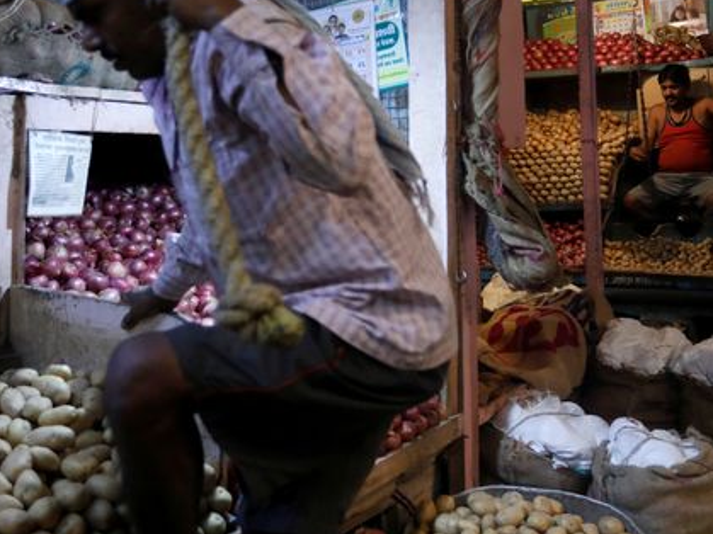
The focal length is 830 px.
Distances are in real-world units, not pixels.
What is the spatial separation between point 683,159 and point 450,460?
4858 mm

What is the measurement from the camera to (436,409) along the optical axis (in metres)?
3.41

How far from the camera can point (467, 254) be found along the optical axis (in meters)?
3.42

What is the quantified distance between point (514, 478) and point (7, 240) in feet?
7.72

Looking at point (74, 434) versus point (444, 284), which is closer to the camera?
point (444, 284)

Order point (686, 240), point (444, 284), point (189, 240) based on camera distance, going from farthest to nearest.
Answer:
point (686, 240) > point (189, 240) > point (444, 284)

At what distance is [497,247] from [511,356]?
0.96 m

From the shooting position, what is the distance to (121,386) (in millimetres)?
1659

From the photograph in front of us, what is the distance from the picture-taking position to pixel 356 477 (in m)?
2.03

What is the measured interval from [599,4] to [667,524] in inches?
262

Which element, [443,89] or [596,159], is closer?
[443,89]

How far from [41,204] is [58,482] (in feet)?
5.46

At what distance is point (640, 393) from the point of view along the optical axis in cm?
425

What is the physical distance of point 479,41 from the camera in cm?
333

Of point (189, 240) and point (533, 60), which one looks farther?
point (533, 60)

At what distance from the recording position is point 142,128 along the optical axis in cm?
414

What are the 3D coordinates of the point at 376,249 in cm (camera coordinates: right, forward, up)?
(4, 172, 4)

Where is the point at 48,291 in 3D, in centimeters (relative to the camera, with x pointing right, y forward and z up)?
(-122, 335, -10)

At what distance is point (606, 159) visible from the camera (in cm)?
757

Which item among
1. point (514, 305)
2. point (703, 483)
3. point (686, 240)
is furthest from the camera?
point (686, 240)

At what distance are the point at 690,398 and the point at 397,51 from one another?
2.24m

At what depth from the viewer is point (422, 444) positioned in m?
3.22

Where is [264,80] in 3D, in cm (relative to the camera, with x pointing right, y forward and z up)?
(-16, 149, 34)
